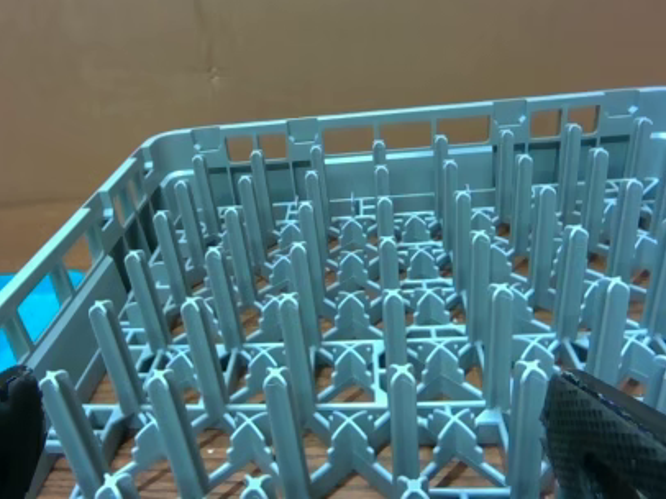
Q1. do i go right to grab the grey dish rack at pixel x=442, y=261?
a) Yes b) No
A1. a) Yes

Q2. How far must I push the gripper forward so the fingertips line up with the grey dish rack at pixel x=442, y=261?
a) 29 cm b) 15 cm
A2. a) 29 cm

